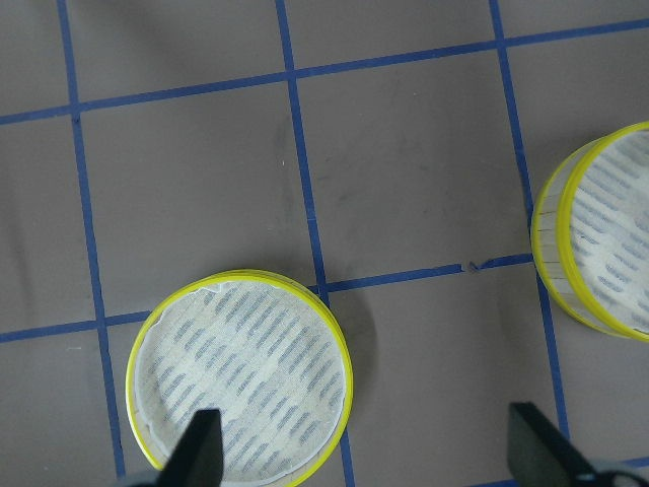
The camera depth at the spot at pixel x=195, y=101 is 52.2 cm.
The depth of the spot at pixel x=369, y=147 is 52.0 cm.
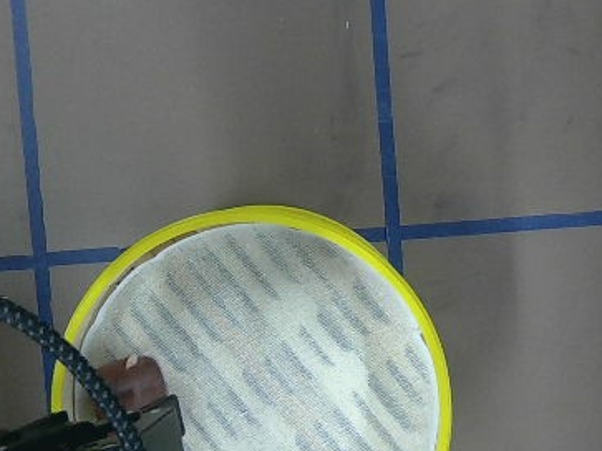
The camera depth at the spot at pixel x=125, y=368 is 43.4 cm.
The depth of the spot at pixel x=65, y=277 is 54.0 cm.
